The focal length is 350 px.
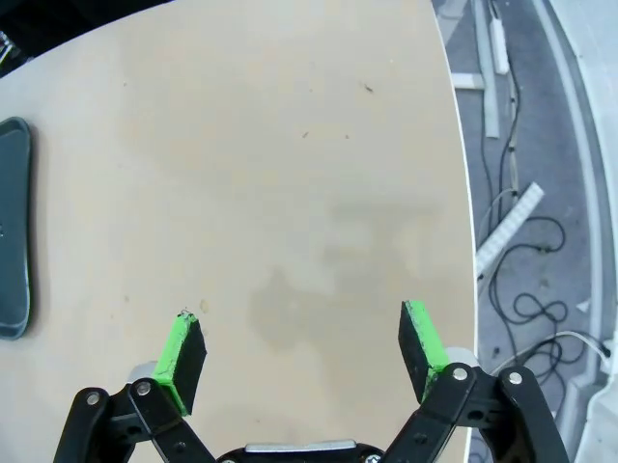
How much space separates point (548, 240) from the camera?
972mm

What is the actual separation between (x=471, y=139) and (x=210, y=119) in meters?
0.965

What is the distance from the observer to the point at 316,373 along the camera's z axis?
0.275 m

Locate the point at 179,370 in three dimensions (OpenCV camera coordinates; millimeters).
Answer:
(-41, 42, 100)

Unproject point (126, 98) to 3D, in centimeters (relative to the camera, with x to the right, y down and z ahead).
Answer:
(-18.1, -13.9, 29.4)

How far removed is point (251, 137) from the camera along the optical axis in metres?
0.283

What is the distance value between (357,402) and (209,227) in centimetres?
19.4

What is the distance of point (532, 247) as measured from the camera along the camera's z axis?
3.210 ft

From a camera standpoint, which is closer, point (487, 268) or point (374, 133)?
point (374, 133)

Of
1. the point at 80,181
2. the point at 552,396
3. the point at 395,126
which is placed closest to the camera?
the point at 395,126

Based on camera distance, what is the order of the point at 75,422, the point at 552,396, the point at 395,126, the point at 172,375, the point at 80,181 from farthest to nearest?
the point at 552,396
the point at 80,181
the point at 395,126
the point at 172,375
the point at 75,422

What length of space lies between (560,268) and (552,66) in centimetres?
75.6

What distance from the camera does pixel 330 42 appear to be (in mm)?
279

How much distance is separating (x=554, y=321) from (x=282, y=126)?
1161 millimetres

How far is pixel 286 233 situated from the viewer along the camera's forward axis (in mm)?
279

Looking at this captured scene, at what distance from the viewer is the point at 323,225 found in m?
0.277

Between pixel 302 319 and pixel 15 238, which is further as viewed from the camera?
pixel 15 238

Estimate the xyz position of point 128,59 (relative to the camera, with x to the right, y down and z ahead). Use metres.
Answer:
(-0.188, -0.187, 0.296)

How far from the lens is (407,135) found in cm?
27.3

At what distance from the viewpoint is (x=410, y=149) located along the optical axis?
0.893 feet

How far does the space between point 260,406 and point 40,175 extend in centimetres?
33.8

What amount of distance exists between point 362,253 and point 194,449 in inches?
8.69

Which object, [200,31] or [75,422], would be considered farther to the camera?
[200,31]
